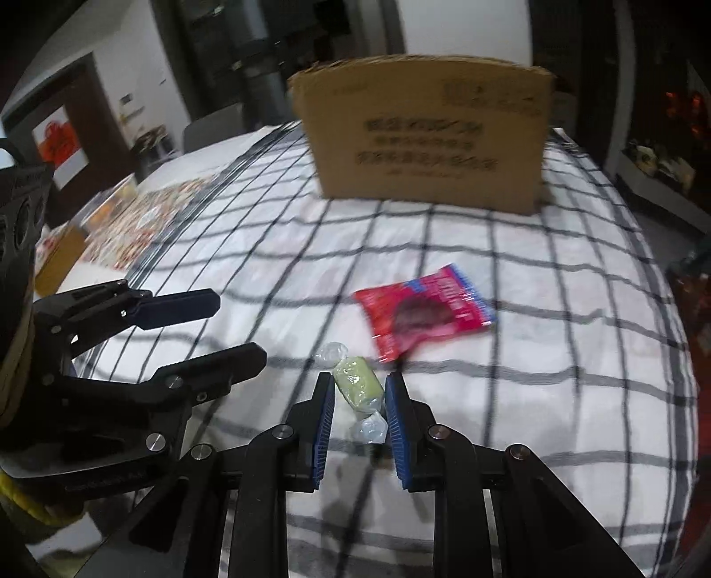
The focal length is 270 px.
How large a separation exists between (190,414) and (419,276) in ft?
0.59

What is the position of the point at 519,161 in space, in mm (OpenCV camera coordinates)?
(143, -129, 189)

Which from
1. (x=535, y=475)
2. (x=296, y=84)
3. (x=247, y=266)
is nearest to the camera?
(x=535, y=475)

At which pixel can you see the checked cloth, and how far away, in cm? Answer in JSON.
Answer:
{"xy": [556, 400], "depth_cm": 13.0}

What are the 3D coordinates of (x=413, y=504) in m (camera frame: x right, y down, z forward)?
(0.029, 0.105, 0.116)

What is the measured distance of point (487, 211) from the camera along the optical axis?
24.6cm

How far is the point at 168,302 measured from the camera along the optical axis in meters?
0.13

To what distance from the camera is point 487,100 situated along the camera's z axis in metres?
0.15

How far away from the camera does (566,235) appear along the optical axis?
8.24 inches

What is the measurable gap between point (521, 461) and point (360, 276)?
0.18 metres

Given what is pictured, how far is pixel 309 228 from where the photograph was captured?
0.27m

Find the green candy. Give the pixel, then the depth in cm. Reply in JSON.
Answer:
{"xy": [358, 384], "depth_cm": 12.1}

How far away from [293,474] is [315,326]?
0.14 meters

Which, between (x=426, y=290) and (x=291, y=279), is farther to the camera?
(x=291, y=279)

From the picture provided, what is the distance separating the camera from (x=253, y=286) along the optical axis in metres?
0.23

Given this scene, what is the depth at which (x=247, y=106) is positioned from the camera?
1.38m

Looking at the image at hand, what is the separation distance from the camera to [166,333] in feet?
0.73

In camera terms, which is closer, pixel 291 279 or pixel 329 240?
pixel 291 279

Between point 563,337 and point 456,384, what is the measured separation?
90mm
